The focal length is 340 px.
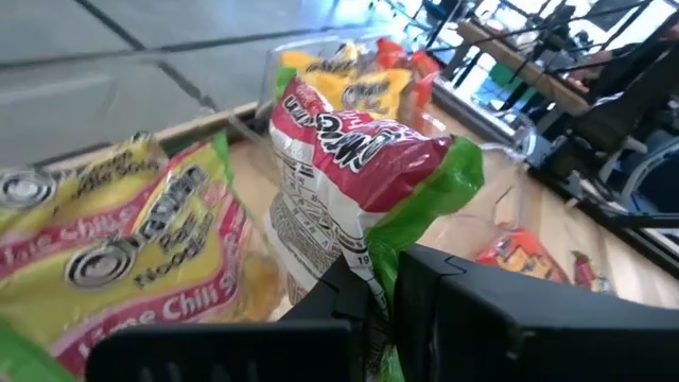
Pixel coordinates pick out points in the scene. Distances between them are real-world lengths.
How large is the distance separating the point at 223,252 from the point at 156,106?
1.62 meters

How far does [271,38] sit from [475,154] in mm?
2862

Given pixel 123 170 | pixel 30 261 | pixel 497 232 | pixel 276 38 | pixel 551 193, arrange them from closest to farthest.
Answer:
pixel 30 261 → pixel 123 170 → pixel 497 232 → pixel 551 193 → pixel 276 38

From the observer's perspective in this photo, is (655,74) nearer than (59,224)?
No

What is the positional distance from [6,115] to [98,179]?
1452 mm

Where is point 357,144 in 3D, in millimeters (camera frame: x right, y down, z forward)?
(4, -14, 98)

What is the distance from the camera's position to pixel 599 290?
35.5 cm

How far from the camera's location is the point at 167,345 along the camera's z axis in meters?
0.04

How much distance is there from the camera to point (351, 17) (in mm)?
3739

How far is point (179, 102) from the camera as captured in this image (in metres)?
1.63

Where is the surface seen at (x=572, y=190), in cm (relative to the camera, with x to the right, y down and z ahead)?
(43.5, -0.8, 64.5)

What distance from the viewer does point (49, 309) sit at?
134 millimetres

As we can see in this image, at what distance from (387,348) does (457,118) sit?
68.7 cm

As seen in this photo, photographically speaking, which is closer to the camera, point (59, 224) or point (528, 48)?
point (59, 224)

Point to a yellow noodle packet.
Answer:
(106, 244)

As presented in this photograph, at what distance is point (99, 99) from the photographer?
1.41 m

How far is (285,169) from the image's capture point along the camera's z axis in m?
0.12

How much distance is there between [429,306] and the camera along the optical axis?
2.52 inches
